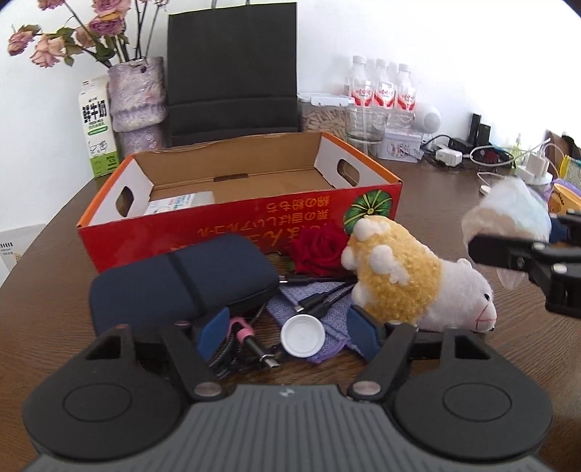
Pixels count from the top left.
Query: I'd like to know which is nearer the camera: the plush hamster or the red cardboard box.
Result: plush hamster
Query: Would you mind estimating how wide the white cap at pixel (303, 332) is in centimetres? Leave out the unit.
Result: 3.1
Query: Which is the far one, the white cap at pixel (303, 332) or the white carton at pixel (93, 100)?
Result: white carton
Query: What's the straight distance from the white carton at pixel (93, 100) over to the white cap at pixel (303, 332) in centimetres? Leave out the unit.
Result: 61.2
